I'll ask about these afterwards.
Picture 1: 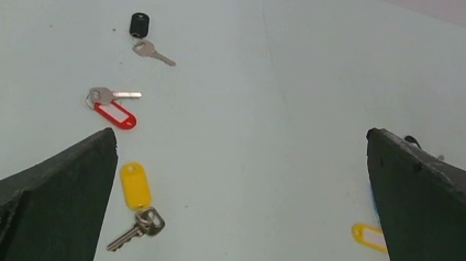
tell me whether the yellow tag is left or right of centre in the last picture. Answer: Right
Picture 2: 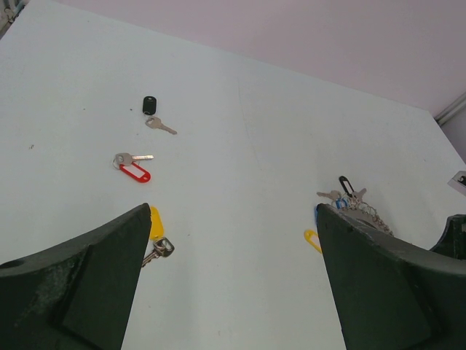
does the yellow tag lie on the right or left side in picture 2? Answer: Left
